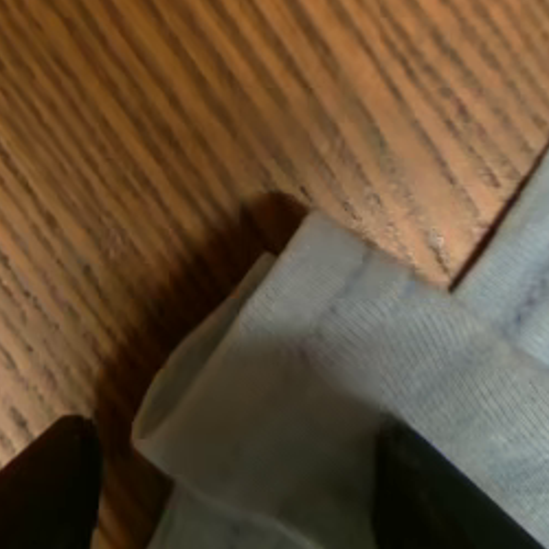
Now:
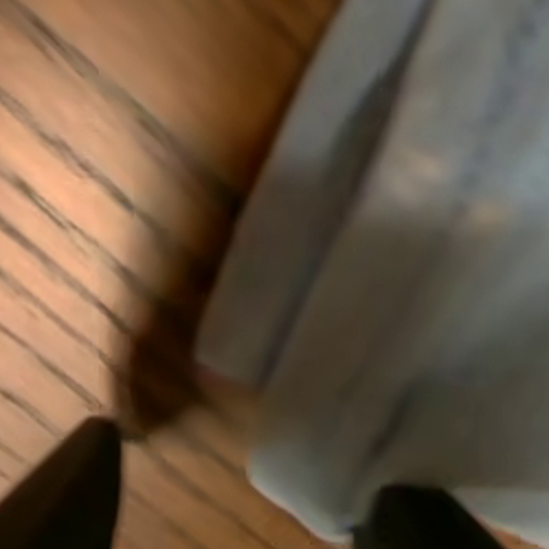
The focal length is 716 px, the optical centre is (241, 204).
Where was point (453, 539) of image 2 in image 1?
on the gripper
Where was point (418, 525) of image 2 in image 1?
on the gripper
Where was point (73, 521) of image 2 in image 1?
on the gripper
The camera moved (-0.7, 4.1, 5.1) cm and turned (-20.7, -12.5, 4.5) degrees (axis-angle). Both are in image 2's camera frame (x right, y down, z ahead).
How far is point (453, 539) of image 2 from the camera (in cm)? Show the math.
Same point in image 1: it moves with the camera, so can't triangulate
Depth by eye ≈ 6.4 cm
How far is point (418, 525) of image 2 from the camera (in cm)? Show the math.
Same point in image 1: it moves with the camera, so can't triangulate
Depth by eye ≈ 6.7 cm
